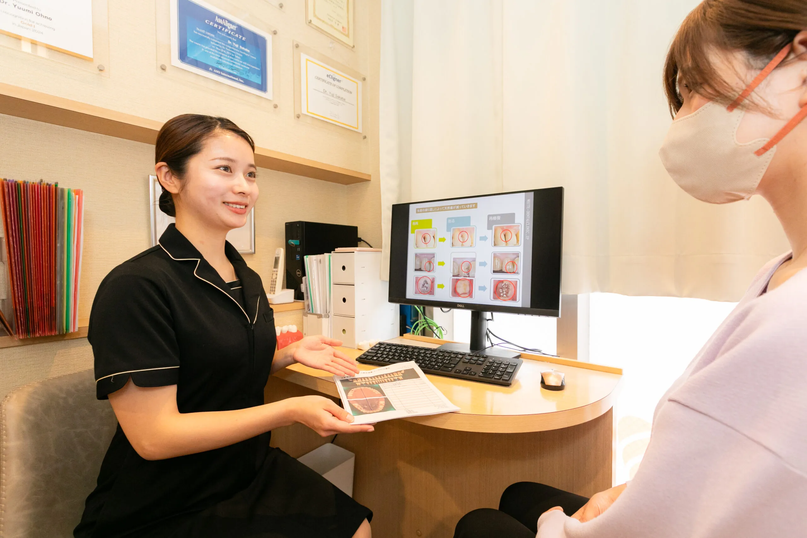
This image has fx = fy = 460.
measured depth of the black keyboard - 1.14m.
farther item, the white face mask located at [713, 156] vs the dell monitor - The dell monitor.
depth at the spot at [49, 170] - 1.15m.
farther from lens, the spot at [579, 190] or the dell desktop tower - The dell desktop tower.
the spot at [233, 94] z distance from camera - 1.47m.
the spot at [634, 125] range from camera - 1.19m.
